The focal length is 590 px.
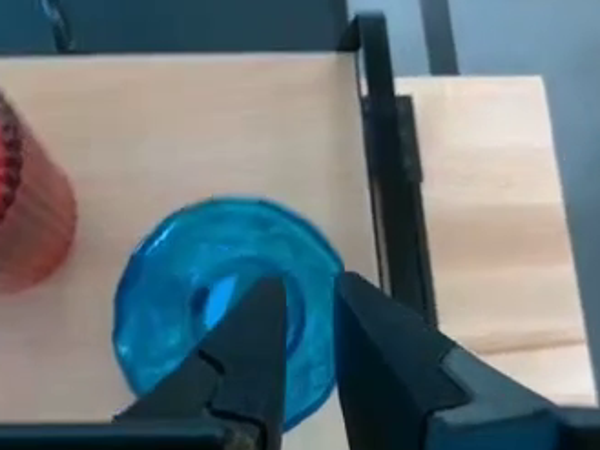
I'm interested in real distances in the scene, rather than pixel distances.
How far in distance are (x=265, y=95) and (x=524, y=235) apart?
256mm

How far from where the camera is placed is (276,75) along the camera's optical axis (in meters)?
0.25

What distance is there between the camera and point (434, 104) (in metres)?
0.43

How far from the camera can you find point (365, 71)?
8.96 inches

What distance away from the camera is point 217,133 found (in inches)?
9.57

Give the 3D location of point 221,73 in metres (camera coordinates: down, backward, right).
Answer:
(-0.065, -0.247, -0.034)

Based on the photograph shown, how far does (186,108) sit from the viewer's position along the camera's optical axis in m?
0.24

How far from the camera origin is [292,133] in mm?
249

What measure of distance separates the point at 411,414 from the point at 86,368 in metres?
0.18

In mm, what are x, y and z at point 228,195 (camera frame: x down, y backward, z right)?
(-12, -240, -29)

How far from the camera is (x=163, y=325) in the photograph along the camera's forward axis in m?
0.11

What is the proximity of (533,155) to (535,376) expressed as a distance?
0.15 m

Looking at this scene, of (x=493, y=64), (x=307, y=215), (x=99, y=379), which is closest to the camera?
(x=99, y=379)

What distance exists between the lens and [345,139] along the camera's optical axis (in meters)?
0.25

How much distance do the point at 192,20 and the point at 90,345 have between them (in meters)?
1.11

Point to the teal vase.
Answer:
[205, 297]

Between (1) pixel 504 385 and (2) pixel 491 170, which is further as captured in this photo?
(2) pixel 491 170
